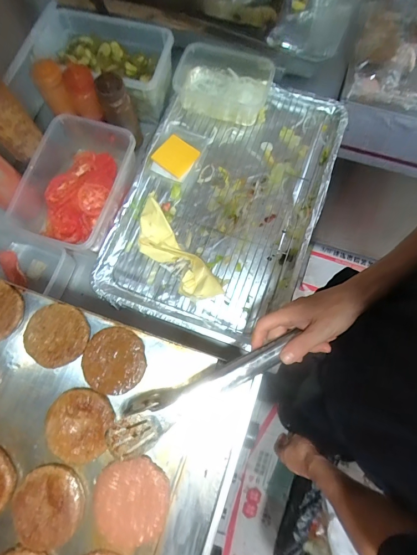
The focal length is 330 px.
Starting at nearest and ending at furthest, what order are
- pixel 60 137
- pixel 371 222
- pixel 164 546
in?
pixel 164 546 < pixel 60 137 < pixel 371 222

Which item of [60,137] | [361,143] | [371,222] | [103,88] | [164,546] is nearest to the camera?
[164,546]

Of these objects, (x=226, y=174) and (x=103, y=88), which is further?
(x=226, y=174)

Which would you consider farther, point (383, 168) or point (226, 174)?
point (383, 168)

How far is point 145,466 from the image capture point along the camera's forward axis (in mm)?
449

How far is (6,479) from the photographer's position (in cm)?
44.7

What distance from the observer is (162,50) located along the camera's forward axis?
0.68 m

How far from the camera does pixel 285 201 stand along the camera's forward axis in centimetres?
71.1

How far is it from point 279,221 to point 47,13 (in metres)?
0.62

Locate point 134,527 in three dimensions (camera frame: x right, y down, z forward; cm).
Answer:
(-9.5, 32.1, 42.9)

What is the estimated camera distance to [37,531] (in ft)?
1.40

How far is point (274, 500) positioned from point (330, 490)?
88.3 cm

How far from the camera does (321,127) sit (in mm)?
740

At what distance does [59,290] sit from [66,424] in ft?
1.00

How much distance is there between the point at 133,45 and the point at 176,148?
0.22 meters

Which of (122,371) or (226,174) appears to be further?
(226,174)

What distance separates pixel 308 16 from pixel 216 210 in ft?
1.45

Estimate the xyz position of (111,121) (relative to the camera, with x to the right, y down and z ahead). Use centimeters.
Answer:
(-19.0, -30.6, 65.2)

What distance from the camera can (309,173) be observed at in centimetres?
71.3

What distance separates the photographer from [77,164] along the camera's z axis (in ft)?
2.35

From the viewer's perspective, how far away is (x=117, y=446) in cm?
36.8

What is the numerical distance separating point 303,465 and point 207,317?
30.7cm

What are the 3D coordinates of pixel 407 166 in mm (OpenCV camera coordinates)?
(505, -282, 845)
